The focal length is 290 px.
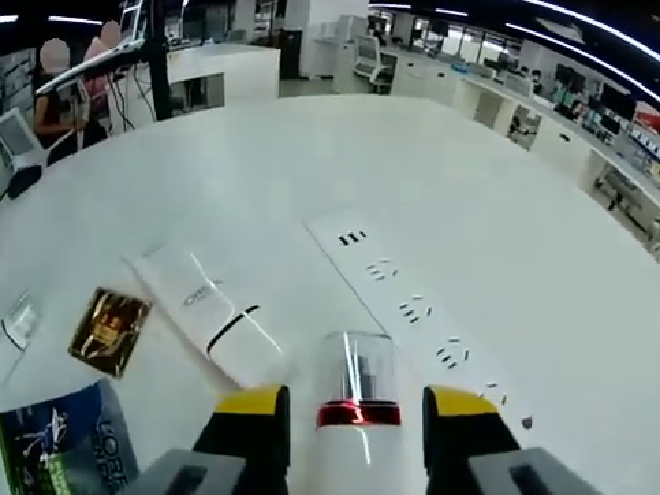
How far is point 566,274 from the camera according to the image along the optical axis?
24.7cm

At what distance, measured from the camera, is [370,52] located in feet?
8.625

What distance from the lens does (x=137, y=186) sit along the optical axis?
29.8 centimetres

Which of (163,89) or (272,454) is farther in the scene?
(163,89)

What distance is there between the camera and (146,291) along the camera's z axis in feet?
0.624

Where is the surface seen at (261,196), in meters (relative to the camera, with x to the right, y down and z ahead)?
(-0.071, -0.054, 0.291)

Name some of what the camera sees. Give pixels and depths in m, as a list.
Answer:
- white bottle [357, 484]: 0.092 m

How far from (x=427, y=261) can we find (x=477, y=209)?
13.5cm

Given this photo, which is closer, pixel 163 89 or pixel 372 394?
pixel 372 394

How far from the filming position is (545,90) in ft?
9.130

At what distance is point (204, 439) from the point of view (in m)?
0.066

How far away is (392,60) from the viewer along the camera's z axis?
8.305 ft

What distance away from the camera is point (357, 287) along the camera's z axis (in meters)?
0.212

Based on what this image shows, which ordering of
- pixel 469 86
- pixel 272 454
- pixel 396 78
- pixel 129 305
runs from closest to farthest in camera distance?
pixel 272 454 → pixel 129 305 → pixel 469 86 → pixel 396 78

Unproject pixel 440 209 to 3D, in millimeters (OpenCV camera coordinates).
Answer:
(123, -43, 303)

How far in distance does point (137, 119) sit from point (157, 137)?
1581 millimetres

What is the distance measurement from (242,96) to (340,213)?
1871mm

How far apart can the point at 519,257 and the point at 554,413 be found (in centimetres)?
17.1
